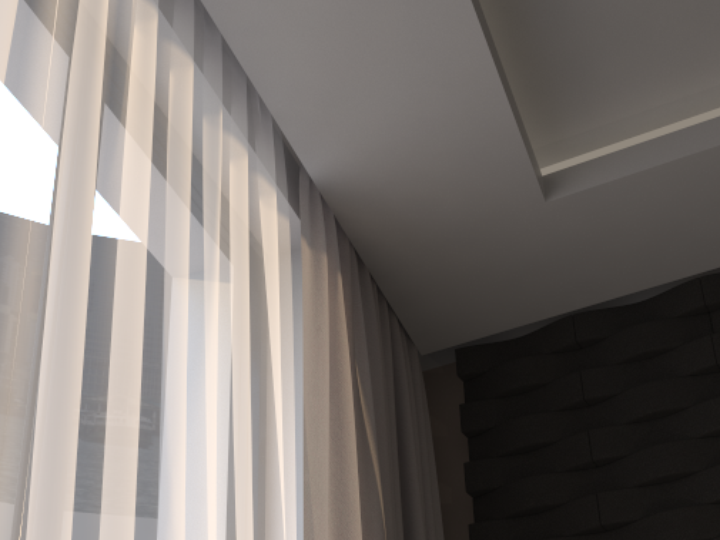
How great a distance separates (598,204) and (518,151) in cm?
33

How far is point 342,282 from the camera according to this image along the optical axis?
3.36m

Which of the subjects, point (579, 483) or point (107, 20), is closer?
point (107, 20)

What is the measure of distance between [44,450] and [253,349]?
0.99 m

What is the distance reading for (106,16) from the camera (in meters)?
2.24

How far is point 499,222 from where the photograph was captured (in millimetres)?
3421

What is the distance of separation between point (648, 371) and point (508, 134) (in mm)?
927

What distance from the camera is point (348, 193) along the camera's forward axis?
3303mm

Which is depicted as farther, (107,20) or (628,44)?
(628,44)

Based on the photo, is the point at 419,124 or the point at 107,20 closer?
the point at 107,20

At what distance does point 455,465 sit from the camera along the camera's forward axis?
151 inches

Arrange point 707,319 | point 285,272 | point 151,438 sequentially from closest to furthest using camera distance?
point 151,438, point 285,272, point 707,319

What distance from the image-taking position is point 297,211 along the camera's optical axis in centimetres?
339

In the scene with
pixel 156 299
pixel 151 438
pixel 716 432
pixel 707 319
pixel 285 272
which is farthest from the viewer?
pixel 707 319

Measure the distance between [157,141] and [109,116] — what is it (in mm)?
221

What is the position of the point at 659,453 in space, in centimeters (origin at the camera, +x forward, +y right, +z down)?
(342, 83, 51)

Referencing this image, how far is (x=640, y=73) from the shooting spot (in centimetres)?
321

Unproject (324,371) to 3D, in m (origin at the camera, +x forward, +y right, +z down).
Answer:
(2.99, -0.08, 0.24)

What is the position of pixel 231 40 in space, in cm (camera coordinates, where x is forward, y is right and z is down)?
(285, -28, -51)

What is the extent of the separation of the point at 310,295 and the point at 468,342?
3.53ft

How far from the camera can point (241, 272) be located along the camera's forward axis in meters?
2.68

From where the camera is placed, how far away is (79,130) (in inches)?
81.9

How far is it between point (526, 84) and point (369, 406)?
3.02 ft
